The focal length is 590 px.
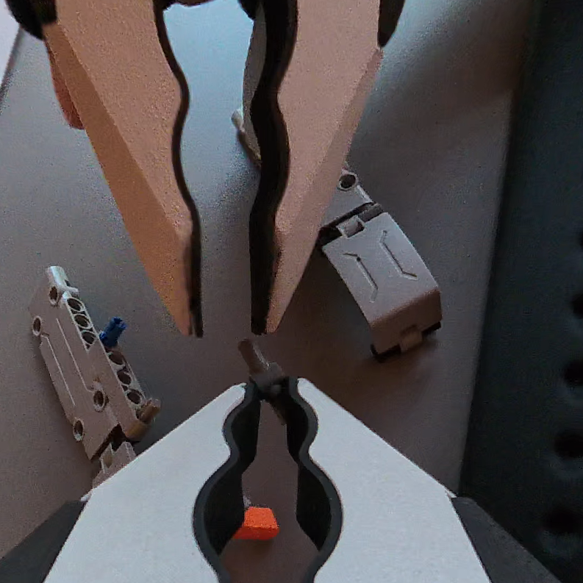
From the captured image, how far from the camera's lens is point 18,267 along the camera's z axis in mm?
244

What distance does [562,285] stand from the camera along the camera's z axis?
18.6cm

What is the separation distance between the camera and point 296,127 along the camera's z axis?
5.37 inches

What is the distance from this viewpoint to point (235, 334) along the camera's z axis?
21.7 cm

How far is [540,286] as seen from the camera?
18.8 cm

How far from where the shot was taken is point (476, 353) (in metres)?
0.200
